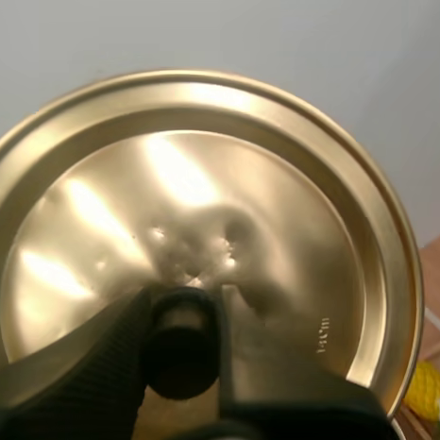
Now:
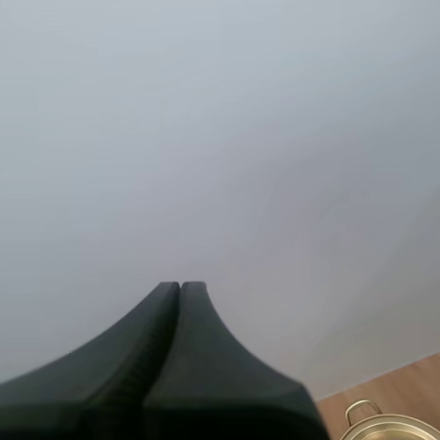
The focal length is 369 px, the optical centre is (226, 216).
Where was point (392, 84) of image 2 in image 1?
out of view
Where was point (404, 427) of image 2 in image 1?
hidden
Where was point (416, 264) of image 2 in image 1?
hidden
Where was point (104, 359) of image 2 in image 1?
on the gripper
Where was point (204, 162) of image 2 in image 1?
[27, 104]
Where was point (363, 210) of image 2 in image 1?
hidden
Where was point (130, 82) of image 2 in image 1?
out of view
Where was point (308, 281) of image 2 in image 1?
hidden
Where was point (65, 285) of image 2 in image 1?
out of view
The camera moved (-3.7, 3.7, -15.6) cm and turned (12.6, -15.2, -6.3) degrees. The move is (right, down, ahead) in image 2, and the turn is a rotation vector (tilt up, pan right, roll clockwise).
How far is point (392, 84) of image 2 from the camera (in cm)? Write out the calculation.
Same point in image 1: out of view, so can't triangulate
Depth by eye ≈ 45.6 cm
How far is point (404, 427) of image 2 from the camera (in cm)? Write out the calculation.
Same point in image 1: hidden, so can't triangulate
Depth by eye ≈ 51.0 cm
